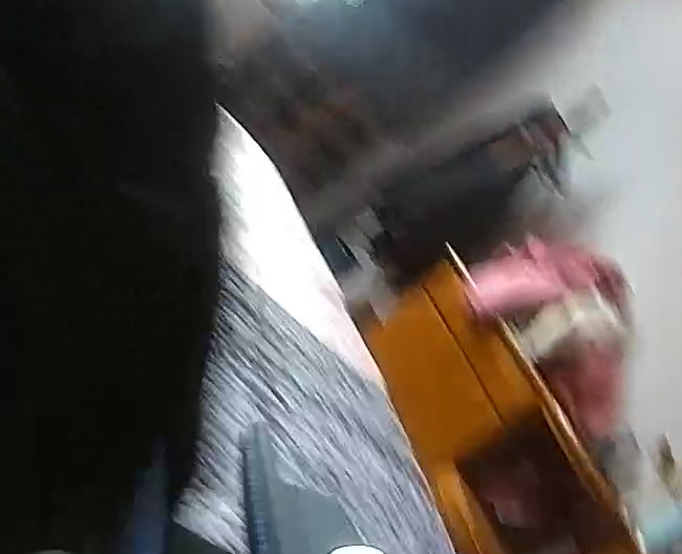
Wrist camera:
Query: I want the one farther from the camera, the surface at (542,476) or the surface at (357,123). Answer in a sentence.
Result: The surface at (357,123), it's more distant.
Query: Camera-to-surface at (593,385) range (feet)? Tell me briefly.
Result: About 7.6 ft from the camera.
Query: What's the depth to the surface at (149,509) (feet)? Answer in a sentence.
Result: Its depth is about 0.3 ft.
